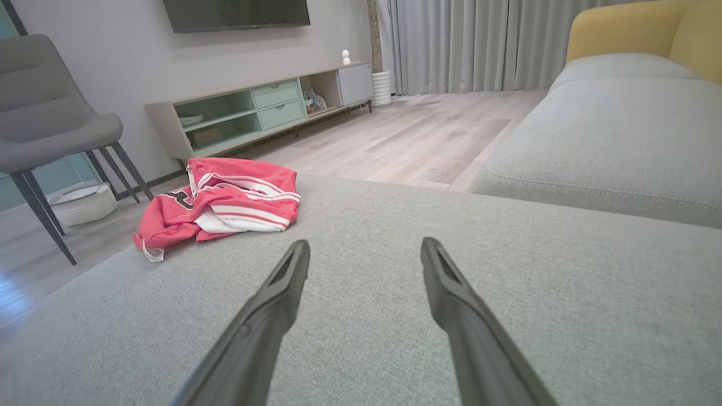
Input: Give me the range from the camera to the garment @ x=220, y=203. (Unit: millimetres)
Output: 359 millimetres
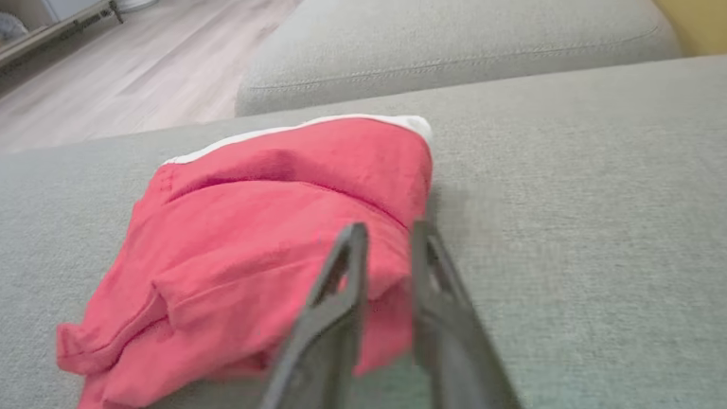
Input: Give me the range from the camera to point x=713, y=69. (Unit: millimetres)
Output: 330 millimetres
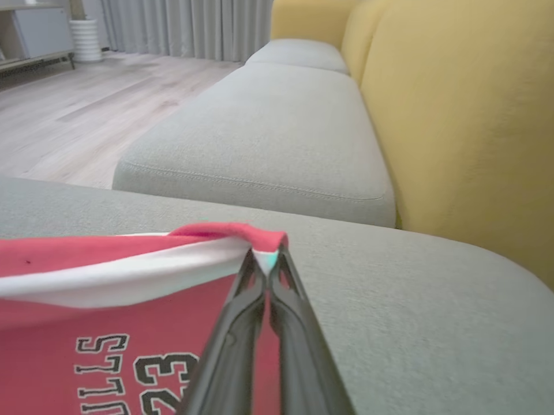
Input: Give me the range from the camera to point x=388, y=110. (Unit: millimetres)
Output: 832 millimetres
